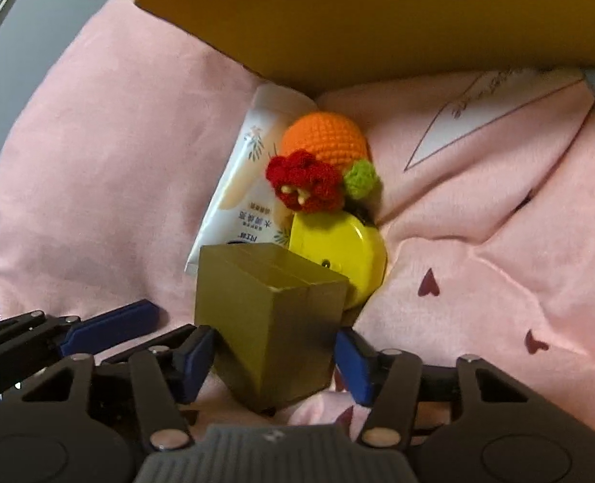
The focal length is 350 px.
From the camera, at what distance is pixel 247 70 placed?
7.24 inches

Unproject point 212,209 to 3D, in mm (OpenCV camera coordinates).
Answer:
(-41, -15, 169)

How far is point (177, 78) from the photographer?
0.561 feet

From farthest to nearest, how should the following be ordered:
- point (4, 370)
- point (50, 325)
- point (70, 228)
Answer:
1. point (70, 228)
2. point (50, 325)
3. point (4, 370)

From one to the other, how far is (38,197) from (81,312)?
6.6 cm

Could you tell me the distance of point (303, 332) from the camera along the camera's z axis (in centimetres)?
11.8

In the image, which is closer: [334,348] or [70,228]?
[334,348]

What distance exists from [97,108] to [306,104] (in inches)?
4.47

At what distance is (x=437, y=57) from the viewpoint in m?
0.137

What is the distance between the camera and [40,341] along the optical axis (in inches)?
5.02

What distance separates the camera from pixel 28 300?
0.513ft

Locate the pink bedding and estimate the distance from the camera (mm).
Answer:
(499,195), 127 mm

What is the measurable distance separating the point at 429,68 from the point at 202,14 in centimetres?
10.6

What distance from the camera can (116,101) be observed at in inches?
6.44

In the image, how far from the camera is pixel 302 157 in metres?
0.141

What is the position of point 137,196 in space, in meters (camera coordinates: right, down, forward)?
(-0.080, -0.023, 0.167)

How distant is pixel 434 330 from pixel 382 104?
0.346 feet

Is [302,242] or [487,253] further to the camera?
[302,242]
